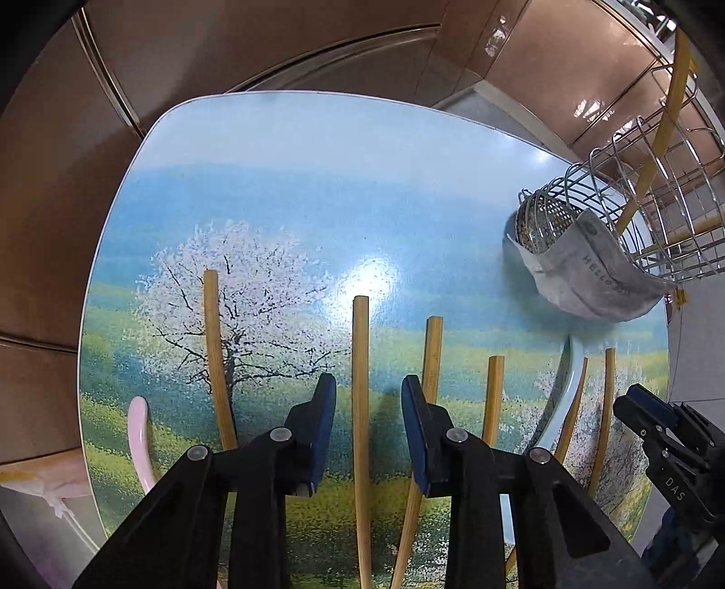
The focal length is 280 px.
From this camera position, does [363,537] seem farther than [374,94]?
No

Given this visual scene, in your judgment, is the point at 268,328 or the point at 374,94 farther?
the point at 374,94

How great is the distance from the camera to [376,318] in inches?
5.73

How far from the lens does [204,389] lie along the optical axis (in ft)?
0.405

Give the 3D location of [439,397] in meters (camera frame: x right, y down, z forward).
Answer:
(0.038, 0.048, 0.142)

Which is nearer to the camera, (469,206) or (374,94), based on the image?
(469,206)

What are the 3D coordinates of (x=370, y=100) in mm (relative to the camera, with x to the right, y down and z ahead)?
(2, -164, 176)

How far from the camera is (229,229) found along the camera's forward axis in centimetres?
14.1

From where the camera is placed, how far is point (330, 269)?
0.147 meters

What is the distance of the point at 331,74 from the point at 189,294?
36.1 centimetres

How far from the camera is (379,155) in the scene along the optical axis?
0.170 metres

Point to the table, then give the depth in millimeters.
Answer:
(281, 136), 158 millimeters

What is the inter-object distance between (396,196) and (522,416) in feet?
0.532

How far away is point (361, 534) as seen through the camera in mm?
118

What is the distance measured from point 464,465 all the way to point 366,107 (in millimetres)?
227

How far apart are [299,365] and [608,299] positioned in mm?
174

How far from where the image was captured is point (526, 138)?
2.771 ft

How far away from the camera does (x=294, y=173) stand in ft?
0.505

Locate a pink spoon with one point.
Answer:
(138, 430)
